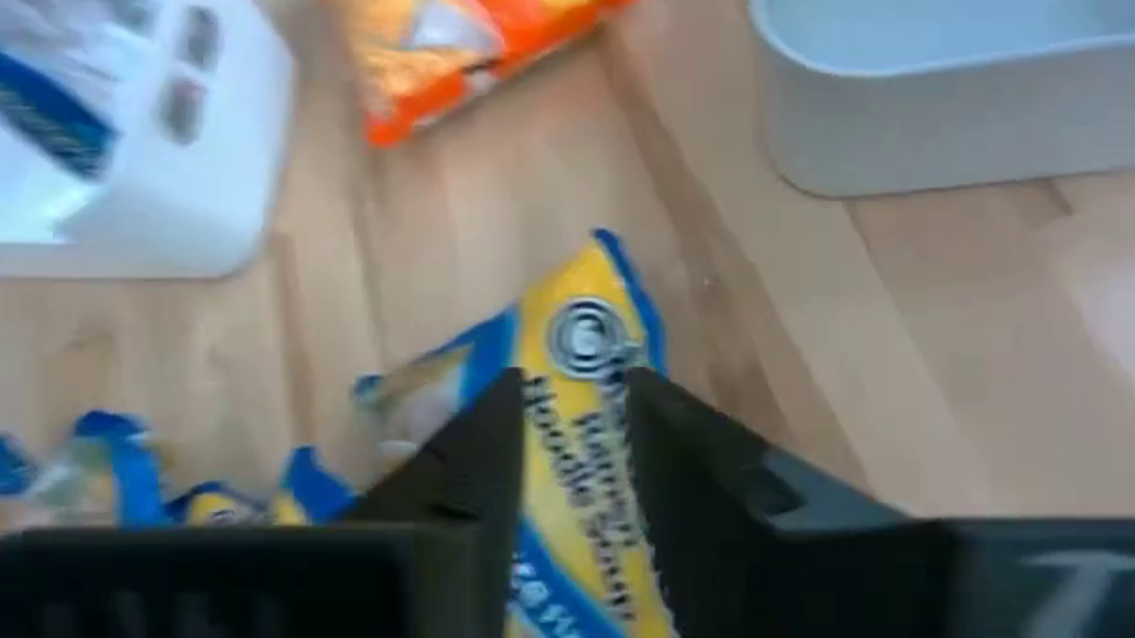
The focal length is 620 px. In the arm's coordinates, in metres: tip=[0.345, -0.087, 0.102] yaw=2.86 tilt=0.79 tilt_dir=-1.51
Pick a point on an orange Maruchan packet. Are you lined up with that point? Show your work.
Orange Maruchan packet: pixel (452, 19)
Where the gripper would land if it went straight down: (665, 464)
Offset right in the picture ≈ -0.062 m
Offset up in the picture ≈ 0.159 m
Picture right, in the arm's axes = (cos(yaw), sin(yaw)) = (cos(2.86), sin(2.86)) = (-0.961, 0.278)
Picture up, in the arm's axes = (-sin(yaw), cos(yaw)) = (-0.278, -0.961)
Move = offset right × picture right + offset up × picture up = -0.062 × (-0.961, 0.278) + 0.159 × (-0.278, -0.961) = (0.015, -0.170) m
New position = tip + move = (0.345, -0.087) + (0.015, -0.170) = (0.360, -0.257) m
Distance to move = √(0.015² + (-0.170)²) = 0.171 m
Lined up (within 0.02 m)? 0.171 ≥ 0.02, so no
